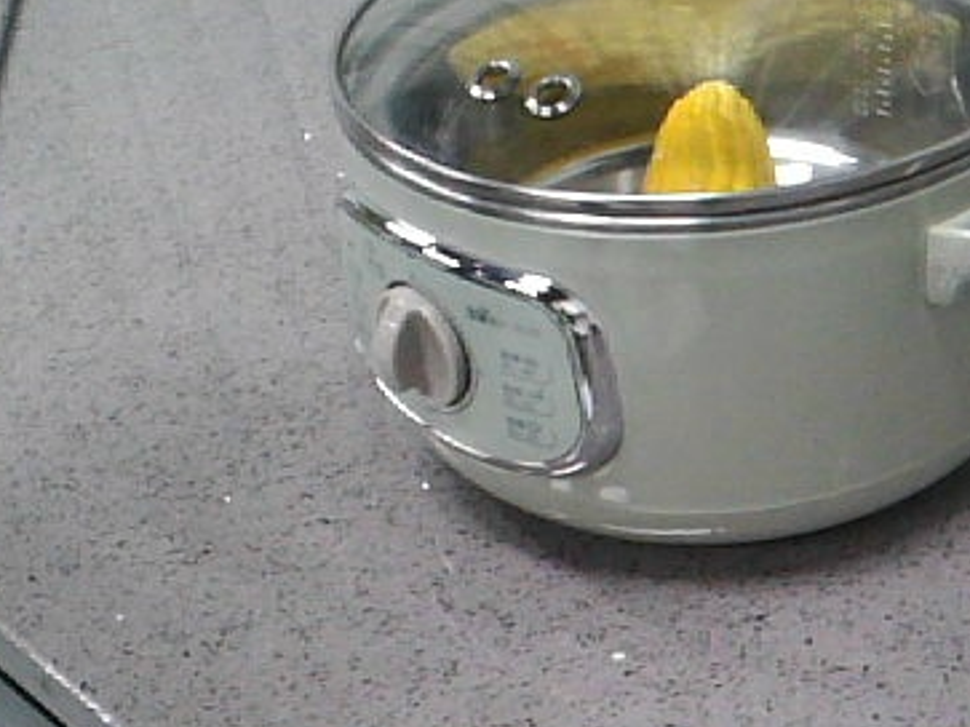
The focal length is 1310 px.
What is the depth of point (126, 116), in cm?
73.2
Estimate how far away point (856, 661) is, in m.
0.402
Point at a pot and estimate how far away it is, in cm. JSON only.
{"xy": [768, 354], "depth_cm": 36.6}
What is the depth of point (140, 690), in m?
0.417
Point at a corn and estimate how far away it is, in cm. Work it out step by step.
Location: (709, 148)
Opposite edges: (656, 138), (766, 134)
Apparent size = sqrt((766 - 656)**2 + (138 - 134)**2) = 110 px
Real size ~ 3.7 cm
Depth = focal length * real size / apparent size = 1310 * 3.7 / 110 = 44.1 cm
